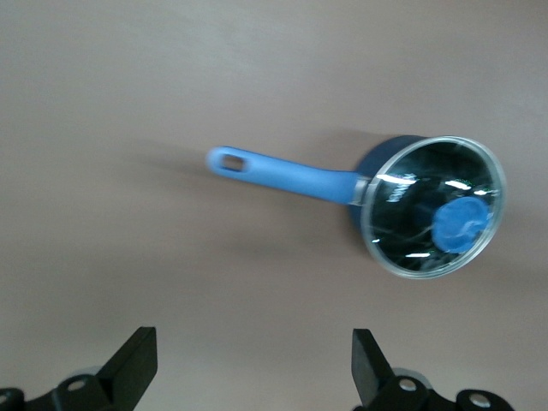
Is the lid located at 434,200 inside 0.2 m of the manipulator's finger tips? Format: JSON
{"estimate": false}
